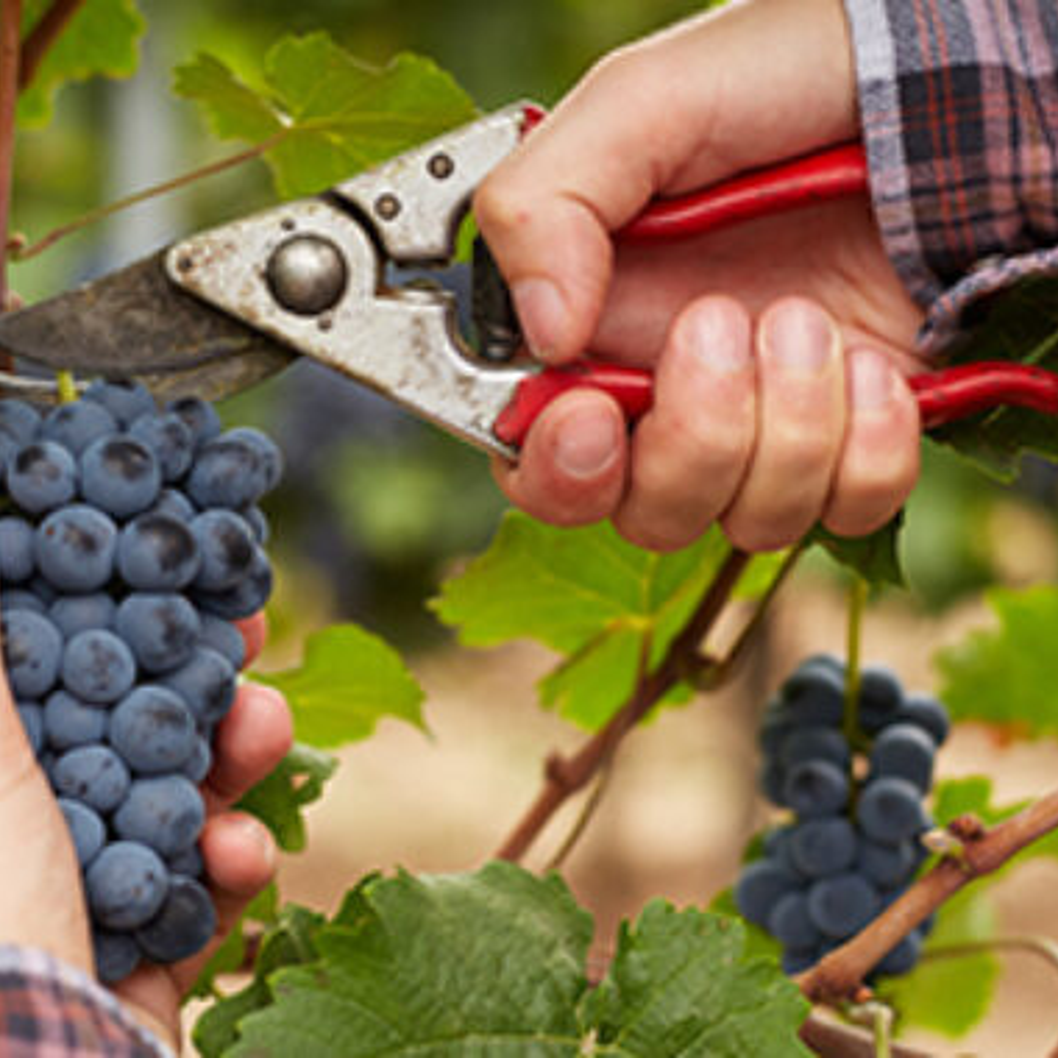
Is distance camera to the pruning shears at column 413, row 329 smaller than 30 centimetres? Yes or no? No
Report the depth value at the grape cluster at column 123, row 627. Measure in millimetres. Roughly 461 millimetres from the viewpoint.
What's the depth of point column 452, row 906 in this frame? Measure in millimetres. Roughly 513 millimetres from the viewpoint.
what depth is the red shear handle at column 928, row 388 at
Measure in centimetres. That's 55.0 centimetres.
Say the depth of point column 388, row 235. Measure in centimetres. About 54.5 centimetres.
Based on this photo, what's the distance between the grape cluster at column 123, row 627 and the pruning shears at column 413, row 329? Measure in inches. It comes to 4.4 inches.
